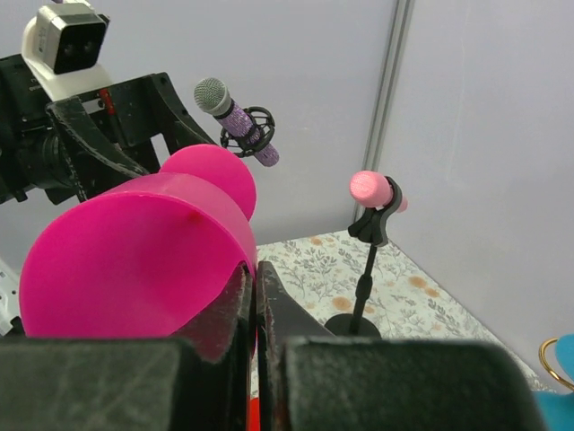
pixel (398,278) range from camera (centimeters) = 90
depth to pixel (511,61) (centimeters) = 66
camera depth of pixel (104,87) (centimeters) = 30
